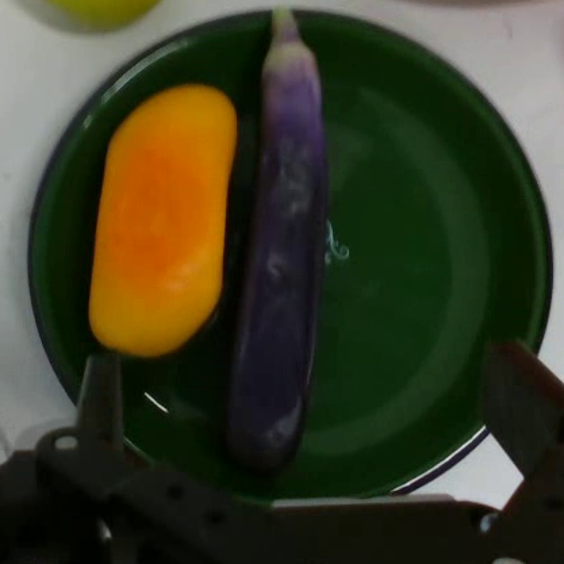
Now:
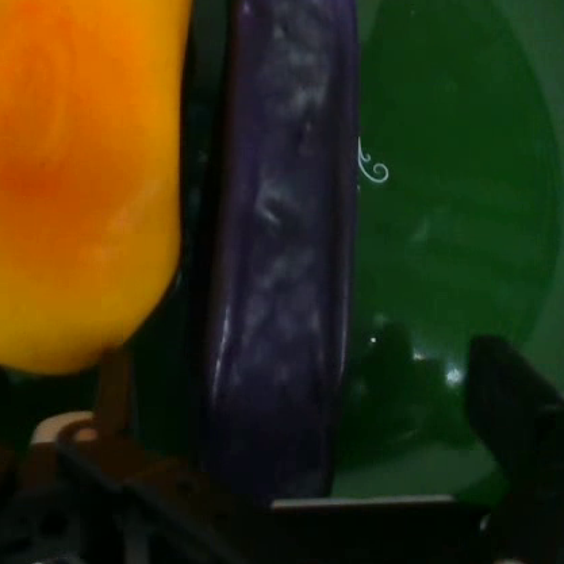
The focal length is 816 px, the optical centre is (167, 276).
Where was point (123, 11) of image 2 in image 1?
[198, 157]
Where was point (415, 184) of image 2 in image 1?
[365, 262]
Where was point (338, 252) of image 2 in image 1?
[311, 295]
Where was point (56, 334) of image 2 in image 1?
[149, 333]
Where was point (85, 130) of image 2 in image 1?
[174, 220]
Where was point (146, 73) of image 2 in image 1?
[209, 191]
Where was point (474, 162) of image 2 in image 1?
[401, 251]
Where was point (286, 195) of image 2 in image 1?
[284, 261]
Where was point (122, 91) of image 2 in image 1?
[195, 200]
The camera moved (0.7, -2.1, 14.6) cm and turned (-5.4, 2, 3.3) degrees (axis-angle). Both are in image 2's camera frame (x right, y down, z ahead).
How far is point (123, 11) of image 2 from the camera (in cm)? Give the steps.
Match in image 1: (198, 157)
Lens distortion: small
Corrected for the turn = (198, 157) rotated by (5.4, -2, -3.3) degrees = (161, 76)
Disparity in y = 76 - 11 = 65 px
Pixels from centre = 76 - 276 = -200 px
Depth = (focal length × move down - pixels from centre × move ahead) / disparity = (816 × (-2.1) - (-200) × 14.6) / 65 = (-1713.6 - (-2920)) / 65 = 1206.4 / 65 = 18.6 cm
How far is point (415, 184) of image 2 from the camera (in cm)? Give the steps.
Match in image 1: (365, 262)
Lens distortion: small
Corrected for the turn = (365, 262) rotated by (5.4, -2, -3.3) degrees = (333, 175)
Disparity in x = 333 - 415 = -82 px
Pixels from centre = 333 - 167 = 166 px
Depth = (focal length × move right - pixels from centre × move ahead) / disparity = (816 × 0.7 - 166 × 14.6) / (-82) = (571.2 - 2423.6) / (-82) = -1852.4 / (-82) = 22.6 cm
